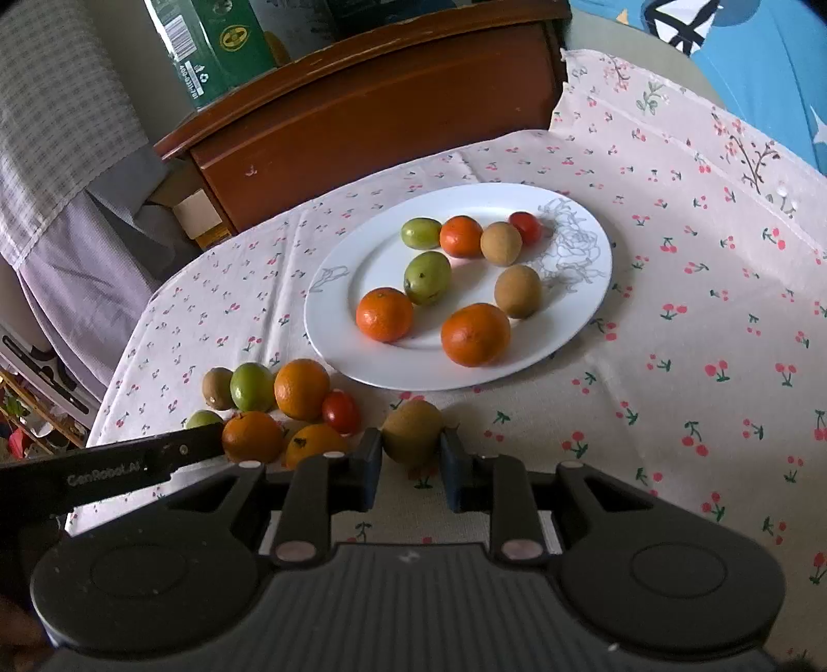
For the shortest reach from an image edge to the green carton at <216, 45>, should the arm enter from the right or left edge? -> left
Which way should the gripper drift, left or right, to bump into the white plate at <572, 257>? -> right
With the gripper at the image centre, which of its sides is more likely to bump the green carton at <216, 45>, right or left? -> left
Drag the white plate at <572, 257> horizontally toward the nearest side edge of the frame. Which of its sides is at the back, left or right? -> left
